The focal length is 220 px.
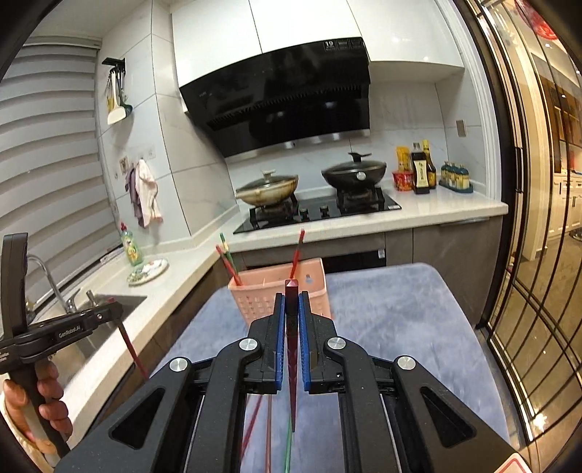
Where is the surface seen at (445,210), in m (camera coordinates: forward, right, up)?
(0.758, 0.623, 0.141)

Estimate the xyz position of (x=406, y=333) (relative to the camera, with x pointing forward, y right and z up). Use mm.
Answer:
(377, 224, -174)

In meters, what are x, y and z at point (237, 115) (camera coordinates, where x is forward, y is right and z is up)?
(1.017, -0.285, 0.673)

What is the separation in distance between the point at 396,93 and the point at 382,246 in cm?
98.4

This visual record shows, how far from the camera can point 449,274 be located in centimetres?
84.9

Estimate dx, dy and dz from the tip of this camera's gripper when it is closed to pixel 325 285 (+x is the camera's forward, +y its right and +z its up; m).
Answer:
(0.299, 0.063, -0.042)

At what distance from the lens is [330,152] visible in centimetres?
126.1

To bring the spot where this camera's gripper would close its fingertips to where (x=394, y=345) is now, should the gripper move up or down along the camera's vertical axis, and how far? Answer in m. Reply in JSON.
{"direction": "down", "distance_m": 0.153}

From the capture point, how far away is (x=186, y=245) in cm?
97.2

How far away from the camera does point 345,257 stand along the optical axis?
888 mm

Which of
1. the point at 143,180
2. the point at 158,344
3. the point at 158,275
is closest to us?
the point at 158,344

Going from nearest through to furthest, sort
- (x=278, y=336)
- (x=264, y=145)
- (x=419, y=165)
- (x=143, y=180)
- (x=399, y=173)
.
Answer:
1. (x=278, y=336)
2. (x=143, y=180)
3. (x=419, y=165)
4. (x=399, y=173)
5. (x=264, y=145)

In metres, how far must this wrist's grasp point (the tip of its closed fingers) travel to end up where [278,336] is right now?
0.04

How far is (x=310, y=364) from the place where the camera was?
71mm

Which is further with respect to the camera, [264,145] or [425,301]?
[264,145]

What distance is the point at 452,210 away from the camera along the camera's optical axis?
735 millimetres

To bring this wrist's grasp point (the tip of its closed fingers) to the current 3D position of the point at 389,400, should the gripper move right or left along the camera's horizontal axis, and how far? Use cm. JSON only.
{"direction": "right", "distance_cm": 3.3}

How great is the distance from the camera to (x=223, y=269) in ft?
3.12

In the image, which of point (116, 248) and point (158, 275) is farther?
point (116, 248)

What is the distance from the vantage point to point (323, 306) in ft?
1.40

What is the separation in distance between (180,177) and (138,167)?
0.736ft

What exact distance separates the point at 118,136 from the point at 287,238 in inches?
40.11

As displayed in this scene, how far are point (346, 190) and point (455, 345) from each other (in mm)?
845

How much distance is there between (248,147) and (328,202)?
0.57 meters

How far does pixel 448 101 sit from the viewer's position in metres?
0.89

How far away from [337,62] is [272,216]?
81.3 centimetres

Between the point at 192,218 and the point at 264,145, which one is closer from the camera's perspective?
the point at 192,218
